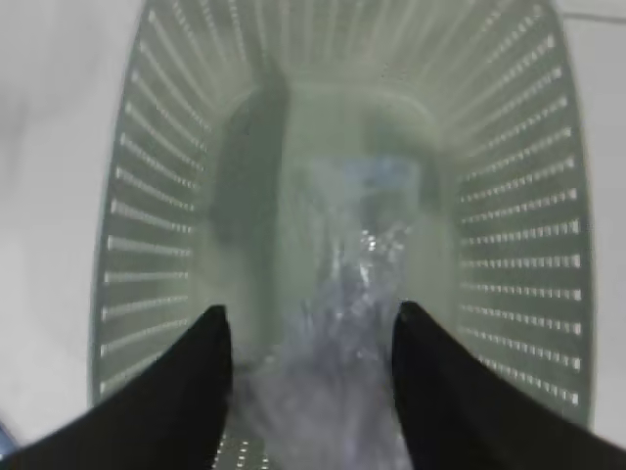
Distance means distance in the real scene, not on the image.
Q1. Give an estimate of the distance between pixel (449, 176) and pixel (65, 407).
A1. 21.8 cm

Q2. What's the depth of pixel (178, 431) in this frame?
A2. 7.5 cm

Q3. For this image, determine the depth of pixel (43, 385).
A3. 22.7 cm

